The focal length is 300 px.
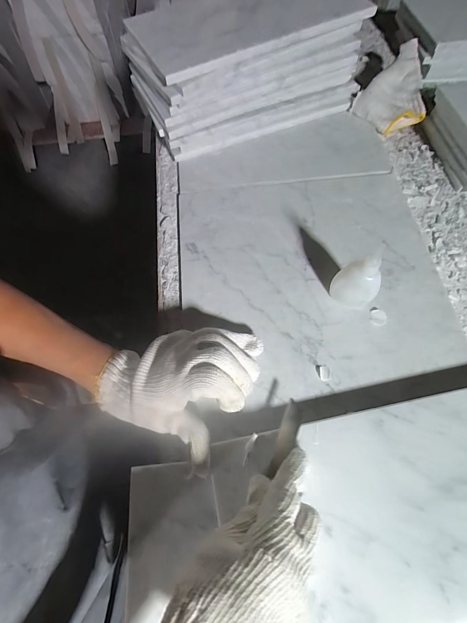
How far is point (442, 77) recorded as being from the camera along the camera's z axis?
1.686ft

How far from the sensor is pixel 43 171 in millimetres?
1532

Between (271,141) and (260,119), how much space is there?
1.36 inches

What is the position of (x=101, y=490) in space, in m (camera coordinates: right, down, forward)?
(-0.149, 0.202, 0.334)

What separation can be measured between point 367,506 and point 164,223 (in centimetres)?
38.6

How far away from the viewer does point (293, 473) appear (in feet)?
0.752

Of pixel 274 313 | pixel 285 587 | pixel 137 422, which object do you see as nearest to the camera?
pixel 285 587

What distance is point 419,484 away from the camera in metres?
0.248

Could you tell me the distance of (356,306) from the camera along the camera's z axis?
0.335m

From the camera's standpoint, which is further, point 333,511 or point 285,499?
point 333,511

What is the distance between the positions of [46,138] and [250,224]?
162.4cm

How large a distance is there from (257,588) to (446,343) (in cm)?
29.1

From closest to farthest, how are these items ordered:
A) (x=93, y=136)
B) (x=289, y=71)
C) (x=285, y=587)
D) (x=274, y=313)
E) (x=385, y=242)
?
(x=285, y=587), (x=274, y=313), (x=385, y=242), (x=289, y=71), (x=93, y=136)

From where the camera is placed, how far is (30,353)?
287 millimetres

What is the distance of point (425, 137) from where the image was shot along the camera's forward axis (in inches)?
17.88

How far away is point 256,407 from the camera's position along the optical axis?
0.296 m

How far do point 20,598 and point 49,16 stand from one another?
1776mm

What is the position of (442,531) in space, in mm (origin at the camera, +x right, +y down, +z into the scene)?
(165, 174, 234)

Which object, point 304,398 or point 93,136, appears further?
point 93,136

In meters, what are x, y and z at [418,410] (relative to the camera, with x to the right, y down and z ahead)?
(0.169, 0.090, 0.270)

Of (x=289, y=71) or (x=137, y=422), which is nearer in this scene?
(x=137, y=422)

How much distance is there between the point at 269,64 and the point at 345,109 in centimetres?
15.3

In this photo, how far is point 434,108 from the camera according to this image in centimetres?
44.0
